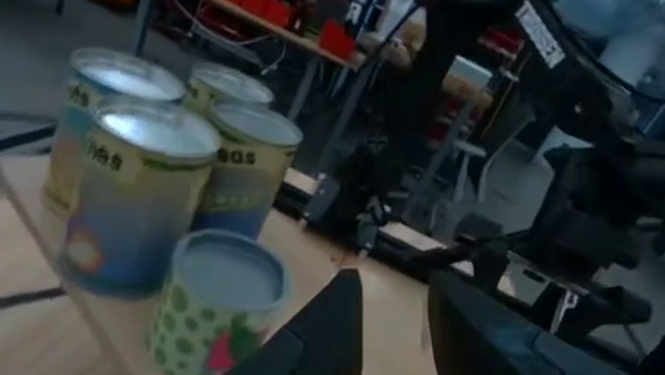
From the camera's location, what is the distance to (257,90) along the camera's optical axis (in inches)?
15.68

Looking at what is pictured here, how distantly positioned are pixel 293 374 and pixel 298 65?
3421 millimetres

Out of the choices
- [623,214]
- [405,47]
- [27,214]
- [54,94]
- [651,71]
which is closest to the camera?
[27,214]

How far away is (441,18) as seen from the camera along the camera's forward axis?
2.037ft

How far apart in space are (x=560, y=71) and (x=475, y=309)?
18.54 inches

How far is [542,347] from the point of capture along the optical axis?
0.218 feet

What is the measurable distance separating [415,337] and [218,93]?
422 millimetres

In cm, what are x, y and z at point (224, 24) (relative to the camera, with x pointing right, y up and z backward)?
(-77.9, 118.6, -356.5)

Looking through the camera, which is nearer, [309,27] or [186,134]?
[186,134]

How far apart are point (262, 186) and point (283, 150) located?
0.030 meters

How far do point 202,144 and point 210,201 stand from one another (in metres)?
0.073

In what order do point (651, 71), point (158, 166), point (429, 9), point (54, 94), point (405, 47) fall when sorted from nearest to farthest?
point (158, 166) → point (429, 9) → point (405, 47) → point (54, 94) → point (651, 71)

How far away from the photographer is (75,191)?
258 millimetres

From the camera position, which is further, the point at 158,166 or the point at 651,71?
the point at 651,71

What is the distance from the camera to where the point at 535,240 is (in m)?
0.428

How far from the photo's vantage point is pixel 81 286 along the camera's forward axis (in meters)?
0.268

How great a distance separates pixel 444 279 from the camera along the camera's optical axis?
96 millimetres

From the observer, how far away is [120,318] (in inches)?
10.40

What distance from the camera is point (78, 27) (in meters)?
3.669

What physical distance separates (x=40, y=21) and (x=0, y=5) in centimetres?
25.4

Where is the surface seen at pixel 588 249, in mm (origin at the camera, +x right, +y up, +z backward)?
(217, -53, -388)

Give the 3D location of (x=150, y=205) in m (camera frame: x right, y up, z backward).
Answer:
(-0.094, -0.010, -0.250)
